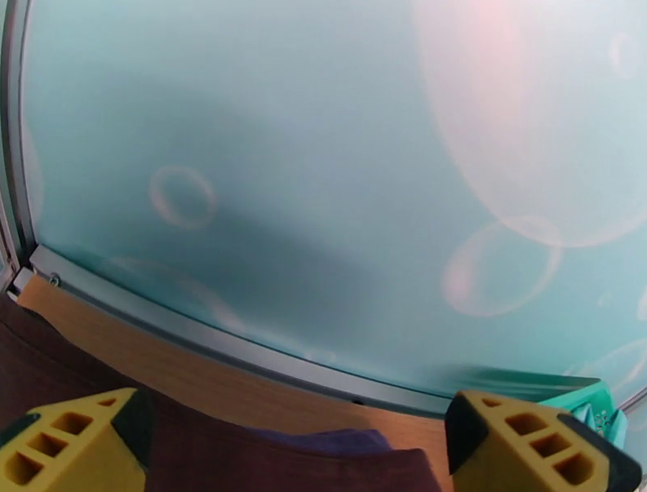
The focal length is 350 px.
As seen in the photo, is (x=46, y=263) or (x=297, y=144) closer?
(x=297, y=144)

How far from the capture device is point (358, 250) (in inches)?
9.38

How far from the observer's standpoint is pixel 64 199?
0.22 m

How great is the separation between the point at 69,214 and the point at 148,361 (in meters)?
0.14

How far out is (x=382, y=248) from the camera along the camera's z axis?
236mm

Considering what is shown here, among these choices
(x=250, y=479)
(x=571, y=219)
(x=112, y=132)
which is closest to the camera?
(x=250, y=479)

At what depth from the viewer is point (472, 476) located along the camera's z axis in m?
0.07

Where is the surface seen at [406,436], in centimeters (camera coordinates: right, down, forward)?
(8.3, 18.4, 28.8)

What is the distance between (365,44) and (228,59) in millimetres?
72

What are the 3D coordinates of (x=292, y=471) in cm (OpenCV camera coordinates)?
(-1.6, 13.3, 16.9)

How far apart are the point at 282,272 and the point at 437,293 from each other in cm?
12.4

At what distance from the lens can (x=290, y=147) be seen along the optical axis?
0.19 metres

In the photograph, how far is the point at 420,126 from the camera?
0.18m

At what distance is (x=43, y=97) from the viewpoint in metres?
0.16

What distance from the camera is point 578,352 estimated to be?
1.066 ft

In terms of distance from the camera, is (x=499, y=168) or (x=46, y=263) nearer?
(x=499, y=168)

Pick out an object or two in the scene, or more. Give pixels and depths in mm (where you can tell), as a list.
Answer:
- folded dark chocolate-brown soft-fabric trousers [201, 463]: 156 mm
- green plastic mesh basket [596, 402]
- teal bubble-patterned back wall [323, 161]: 196 mm

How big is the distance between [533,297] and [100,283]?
0.39 m
